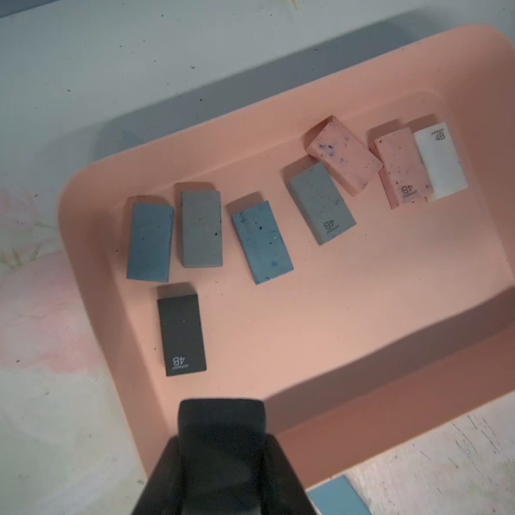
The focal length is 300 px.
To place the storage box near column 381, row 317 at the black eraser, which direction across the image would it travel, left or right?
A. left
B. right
A.
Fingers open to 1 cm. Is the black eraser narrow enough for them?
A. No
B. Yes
A.
